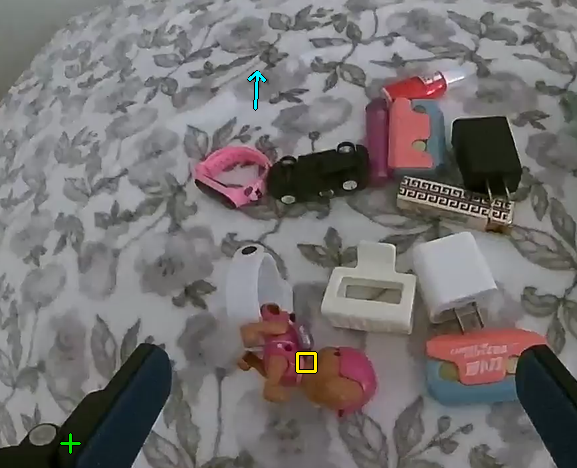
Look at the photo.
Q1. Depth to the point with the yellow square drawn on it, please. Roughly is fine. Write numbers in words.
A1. Twenty-two centimetres.

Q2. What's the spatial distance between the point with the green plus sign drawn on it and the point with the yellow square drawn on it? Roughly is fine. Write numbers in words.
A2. Seventeen centimetres.

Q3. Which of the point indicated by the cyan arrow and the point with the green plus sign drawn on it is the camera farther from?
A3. The point indicated by the cyan arrow.

